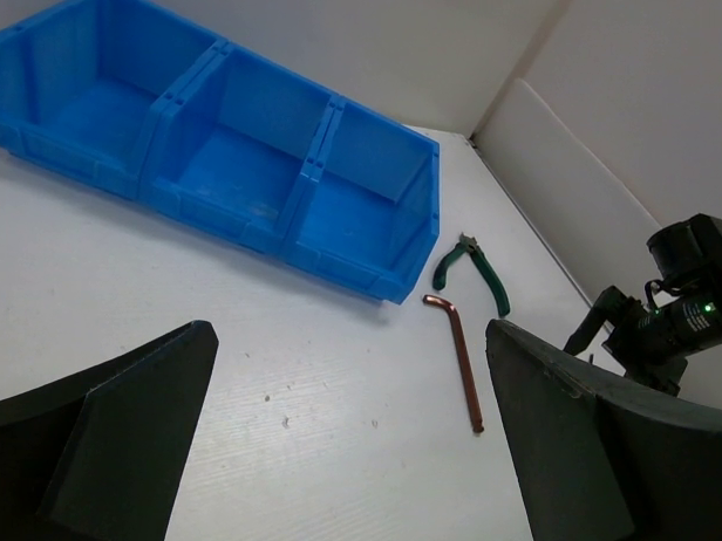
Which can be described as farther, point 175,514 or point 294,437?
point 294,437

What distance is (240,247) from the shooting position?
517 mm

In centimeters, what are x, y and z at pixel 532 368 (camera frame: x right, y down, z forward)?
(4.1, 2.4, 10.9)

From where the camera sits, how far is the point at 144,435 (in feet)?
0.344

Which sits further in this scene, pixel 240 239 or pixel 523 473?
pixel 240 239

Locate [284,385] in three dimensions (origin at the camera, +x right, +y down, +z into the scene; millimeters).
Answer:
(-72, 109, 432)

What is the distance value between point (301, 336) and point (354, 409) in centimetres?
9.2

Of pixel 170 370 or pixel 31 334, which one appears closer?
pixel 170 370

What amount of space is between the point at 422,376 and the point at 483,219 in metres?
0.368

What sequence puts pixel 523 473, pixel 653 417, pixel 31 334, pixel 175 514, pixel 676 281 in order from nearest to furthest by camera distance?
1. pixel 653 417
2. pixel 523 473
3. pixel 175 514
4. pixel 31 334
5. pixel 676 281

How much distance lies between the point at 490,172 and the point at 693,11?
1.242ft

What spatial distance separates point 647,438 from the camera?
6.5 centimetres

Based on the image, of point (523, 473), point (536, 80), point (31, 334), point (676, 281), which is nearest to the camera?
point (523, 473)

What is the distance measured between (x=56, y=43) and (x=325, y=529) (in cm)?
54.4

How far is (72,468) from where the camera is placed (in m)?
0.079

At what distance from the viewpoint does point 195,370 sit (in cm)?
13.5

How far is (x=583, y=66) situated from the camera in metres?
0.789

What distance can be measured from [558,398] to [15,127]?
517 millimetres

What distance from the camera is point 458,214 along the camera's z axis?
2.477ft

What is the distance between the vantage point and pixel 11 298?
0.380 meters

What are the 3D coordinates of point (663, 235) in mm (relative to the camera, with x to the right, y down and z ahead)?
(309, -35, 461)

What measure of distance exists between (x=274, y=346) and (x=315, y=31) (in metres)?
0.486

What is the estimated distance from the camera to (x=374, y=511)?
1.282ft
